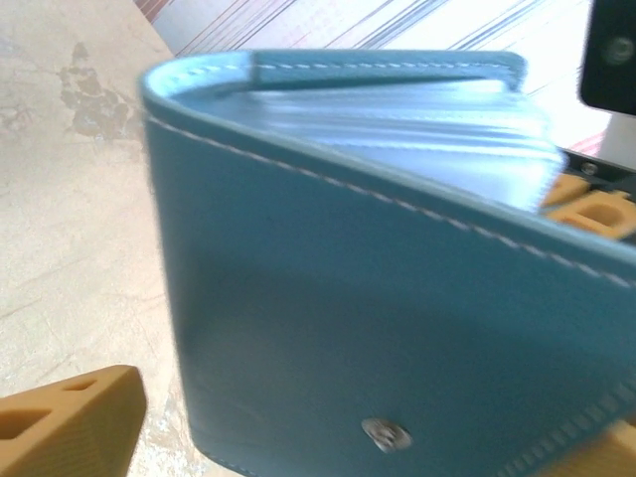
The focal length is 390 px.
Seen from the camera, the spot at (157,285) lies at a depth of 34.7 cm.
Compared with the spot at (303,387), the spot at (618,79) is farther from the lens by 5.0 cm.
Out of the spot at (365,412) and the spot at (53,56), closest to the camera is the spot at (365,412).
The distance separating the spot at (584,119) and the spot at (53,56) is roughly 67.0 cm.
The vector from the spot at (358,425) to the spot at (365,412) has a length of 0.5 cm.
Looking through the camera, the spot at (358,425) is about 8.2 cm away.
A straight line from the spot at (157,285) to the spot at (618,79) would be 34.1 cm long.
